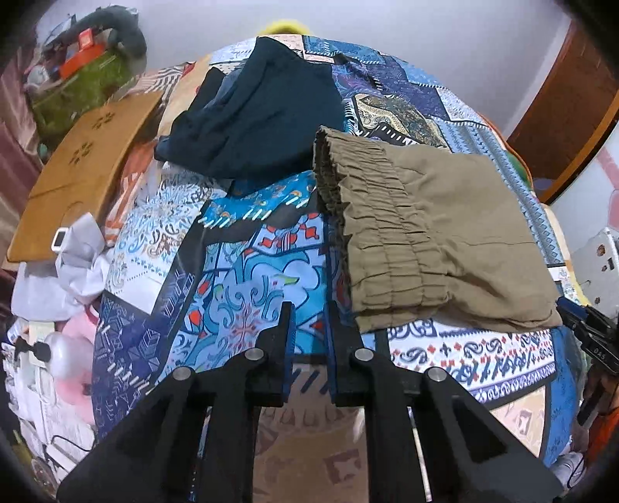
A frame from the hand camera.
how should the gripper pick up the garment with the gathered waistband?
Pinch a fold of the bunched waistband and lift slowly so the bedding underneath doesn't come along.
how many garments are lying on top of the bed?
Two garments are lying on the bed.
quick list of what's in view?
A patterned bedspread, a khaki garment, a dark garment, a brown board-like item, assorted clutter on the left, and part of a wooden door.
The point at 416,183 is how far from the camera? (Unit: centimetres) Number only.
16.0
What distance separates the folded khaki pants located at 445,240 from the camera? (Unit: centimetres) Number only.
12.7
depth of the dark garment located at 263,112
(Unit: centimetres) Number only.
31.5
How far does the camera sit from the patchwork bedspread located at 248,271? (Unit: centimetres) Number only.
17.0
